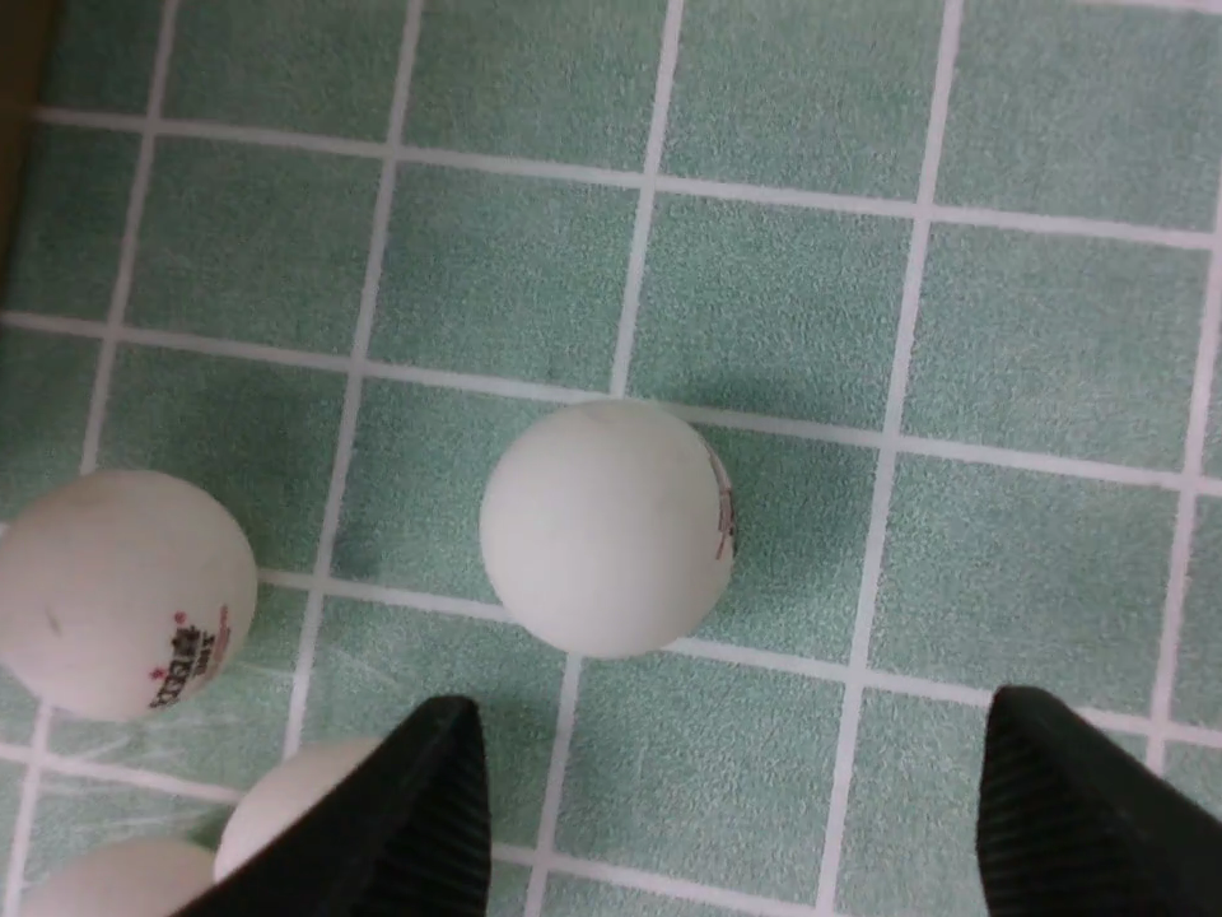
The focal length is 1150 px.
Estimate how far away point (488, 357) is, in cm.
20.4
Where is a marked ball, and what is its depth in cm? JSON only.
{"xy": [120, 591], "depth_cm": 17.3}
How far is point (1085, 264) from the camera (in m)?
0.191
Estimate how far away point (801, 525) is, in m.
0.195
